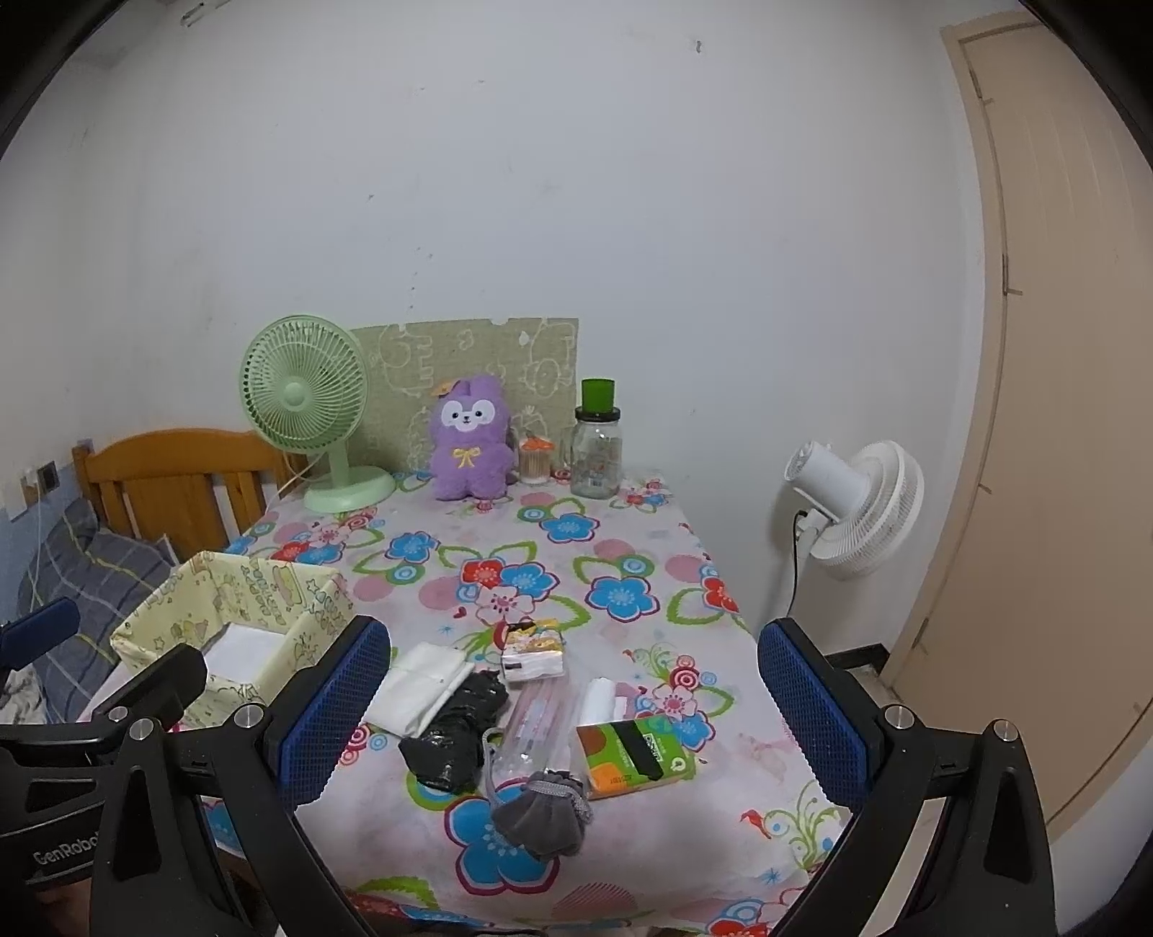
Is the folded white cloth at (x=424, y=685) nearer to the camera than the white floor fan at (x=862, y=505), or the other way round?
That's the folded white cloth.
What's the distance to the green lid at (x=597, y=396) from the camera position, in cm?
66.3 cm.
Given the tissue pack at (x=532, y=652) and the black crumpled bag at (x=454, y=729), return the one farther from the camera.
The tissue pack, I'd say.
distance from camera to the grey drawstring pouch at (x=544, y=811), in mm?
It's roughly 217 mm from the lens.
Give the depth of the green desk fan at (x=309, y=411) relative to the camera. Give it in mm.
Roughly 552 mm from the viewpoint.
